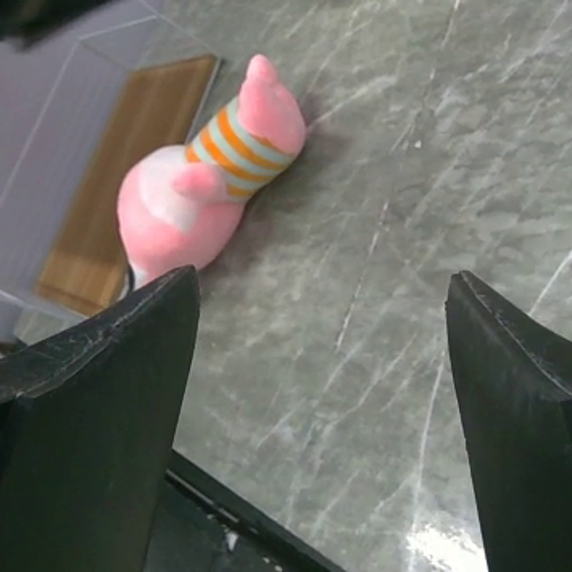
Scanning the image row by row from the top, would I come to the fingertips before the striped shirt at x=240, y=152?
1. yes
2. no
2. no
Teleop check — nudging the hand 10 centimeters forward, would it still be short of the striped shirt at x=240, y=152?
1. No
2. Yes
2. Yes
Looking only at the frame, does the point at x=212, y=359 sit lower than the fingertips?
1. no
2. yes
2. yes
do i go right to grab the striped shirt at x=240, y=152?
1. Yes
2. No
2. No
